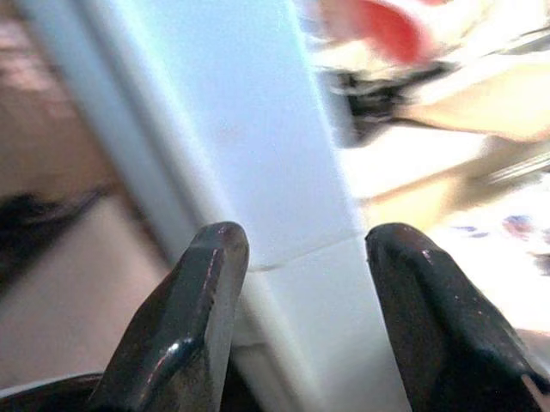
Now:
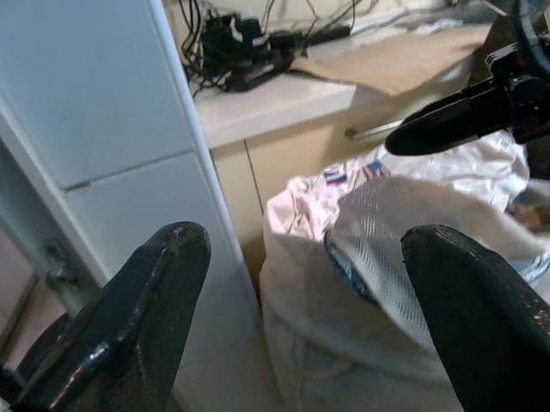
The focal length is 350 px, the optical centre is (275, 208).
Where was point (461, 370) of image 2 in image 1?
on the gripper
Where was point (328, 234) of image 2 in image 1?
hidden
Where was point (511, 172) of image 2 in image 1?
out of view
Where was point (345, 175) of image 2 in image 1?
[485, 231]
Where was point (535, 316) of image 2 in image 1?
on the gripper
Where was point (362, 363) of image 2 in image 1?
out of view
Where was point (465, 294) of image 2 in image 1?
on the gripper
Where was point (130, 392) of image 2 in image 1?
on the gripper
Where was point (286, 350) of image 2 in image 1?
out of view
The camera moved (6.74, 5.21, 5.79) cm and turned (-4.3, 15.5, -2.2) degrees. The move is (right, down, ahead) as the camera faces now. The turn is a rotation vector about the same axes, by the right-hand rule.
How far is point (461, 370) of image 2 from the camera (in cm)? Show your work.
Match in image 1: it moves with the camera, so can't triangulate
Depth ~ 7.6 cm
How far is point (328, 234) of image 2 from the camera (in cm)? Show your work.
Match in image 1: hidden, so can't triangulate
Depth ~ 31.4 cm
